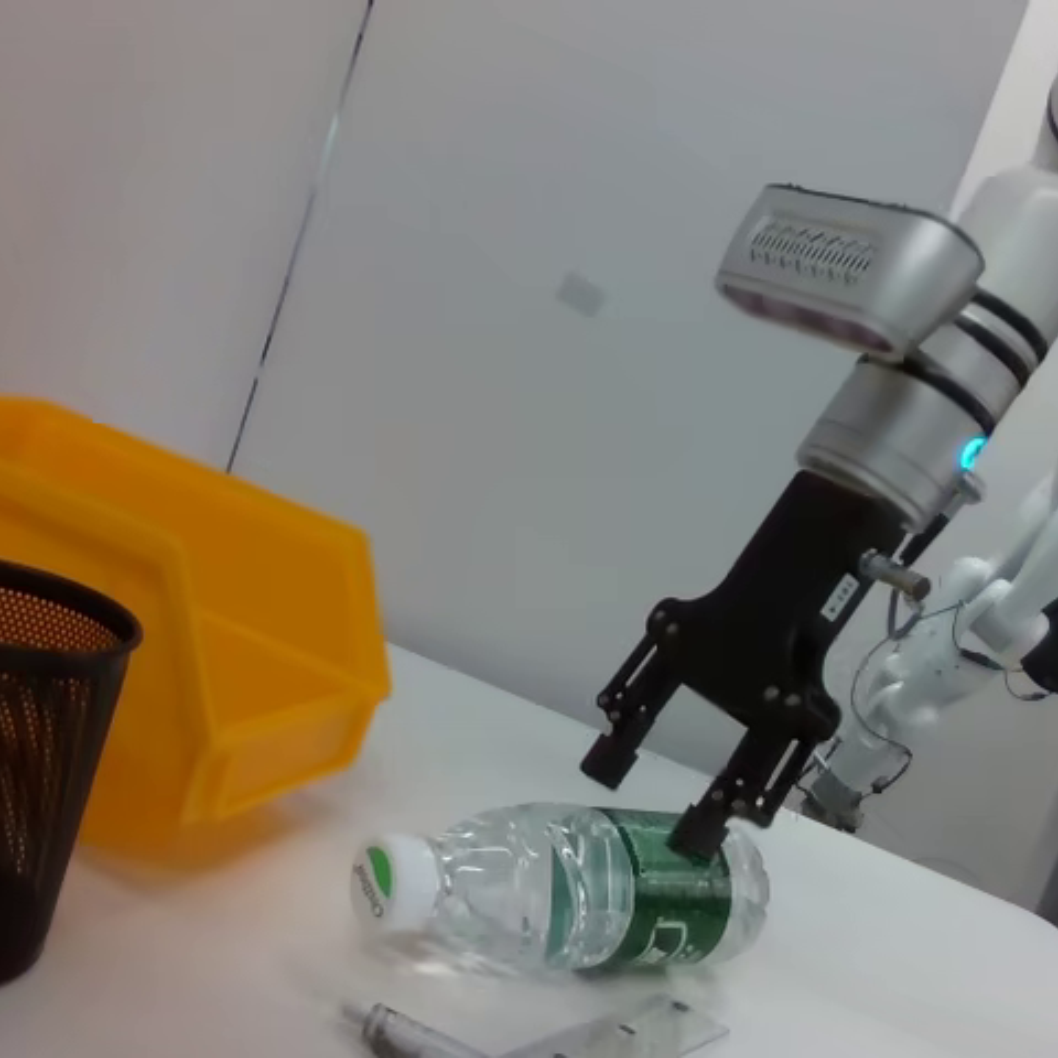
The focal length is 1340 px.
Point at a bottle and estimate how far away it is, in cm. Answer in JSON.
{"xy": [532, 887], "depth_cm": 48.0}
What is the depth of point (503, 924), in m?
0.475
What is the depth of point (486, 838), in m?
0.483
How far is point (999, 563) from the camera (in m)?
2.165
